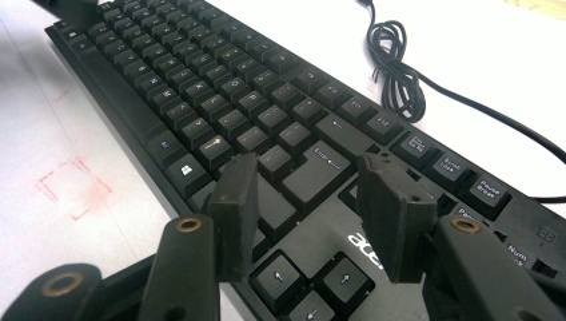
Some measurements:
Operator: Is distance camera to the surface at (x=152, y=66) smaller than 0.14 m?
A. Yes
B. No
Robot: B. No
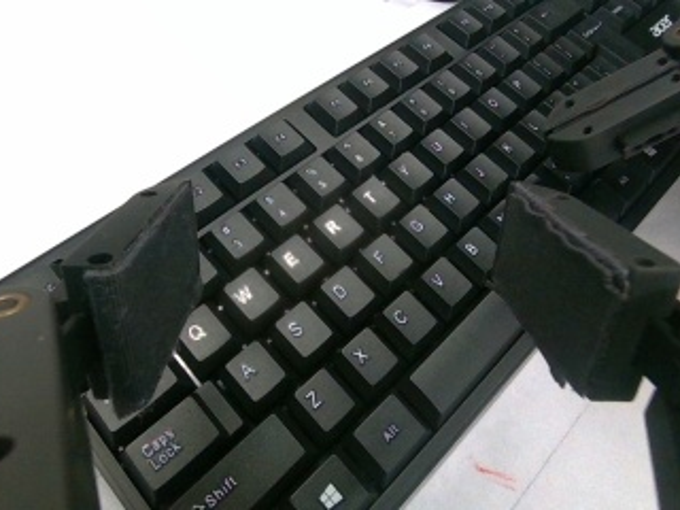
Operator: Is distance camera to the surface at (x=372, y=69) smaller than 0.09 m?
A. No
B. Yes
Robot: A. No
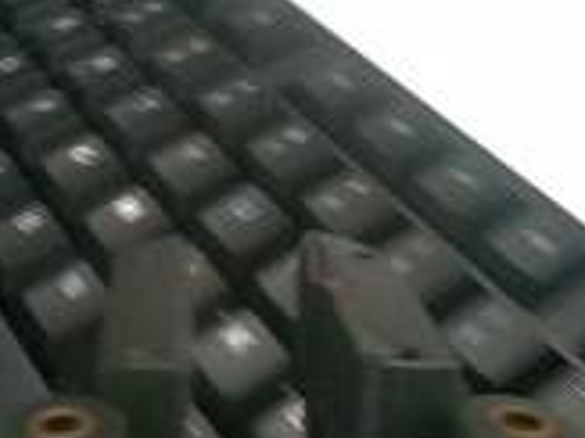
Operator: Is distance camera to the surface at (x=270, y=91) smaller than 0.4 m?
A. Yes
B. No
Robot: A. Yes
